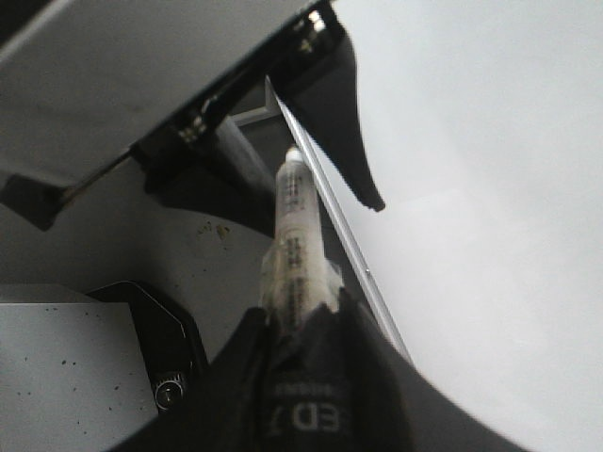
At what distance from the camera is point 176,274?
43.65 inches

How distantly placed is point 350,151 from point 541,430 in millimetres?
287

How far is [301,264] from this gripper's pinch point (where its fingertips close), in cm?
2.1

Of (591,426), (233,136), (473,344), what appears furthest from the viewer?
(473,344)

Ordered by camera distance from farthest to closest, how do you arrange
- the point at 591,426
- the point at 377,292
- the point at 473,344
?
the point at 377,292 → the point at 473,344 → the point at 591,426

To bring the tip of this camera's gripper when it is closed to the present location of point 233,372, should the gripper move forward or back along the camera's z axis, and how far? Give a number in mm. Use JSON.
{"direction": "back", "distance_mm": 35}

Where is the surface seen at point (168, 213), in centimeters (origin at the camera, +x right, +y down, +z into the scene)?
(-32.7, -0.5, 116.5)

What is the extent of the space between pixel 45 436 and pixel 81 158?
0.607 m

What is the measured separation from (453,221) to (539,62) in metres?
0.126

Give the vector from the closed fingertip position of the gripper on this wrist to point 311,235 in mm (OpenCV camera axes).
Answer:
(1, -26, 23)

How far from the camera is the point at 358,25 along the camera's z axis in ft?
1.383

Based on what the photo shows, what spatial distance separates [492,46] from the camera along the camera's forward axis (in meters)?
0.329

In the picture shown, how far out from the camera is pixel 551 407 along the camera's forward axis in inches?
12.62

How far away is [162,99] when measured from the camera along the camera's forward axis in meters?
0.065

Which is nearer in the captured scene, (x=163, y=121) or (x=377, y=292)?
(x=163, y=121)

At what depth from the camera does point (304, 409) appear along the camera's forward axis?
0.070 metres

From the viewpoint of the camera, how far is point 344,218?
0.460 metres

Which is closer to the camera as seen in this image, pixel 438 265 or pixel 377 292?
pixel 438 265

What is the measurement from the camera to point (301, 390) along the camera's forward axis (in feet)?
0.247

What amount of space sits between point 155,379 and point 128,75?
0.886m

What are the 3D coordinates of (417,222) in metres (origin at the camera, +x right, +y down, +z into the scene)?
(0.101, 0.006, 0.392)

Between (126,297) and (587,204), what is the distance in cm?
86.9

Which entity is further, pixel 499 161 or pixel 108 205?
pixel 108 205

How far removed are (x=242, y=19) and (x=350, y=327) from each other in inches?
2.50

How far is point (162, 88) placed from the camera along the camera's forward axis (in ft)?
0.210

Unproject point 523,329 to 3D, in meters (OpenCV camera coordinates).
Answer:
(0.159, 0.081, 0.331)

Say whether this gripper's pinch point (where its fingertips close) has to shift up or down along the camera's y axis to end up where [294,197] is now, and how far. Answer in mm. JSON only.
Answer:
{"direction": "up", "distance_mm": 38}
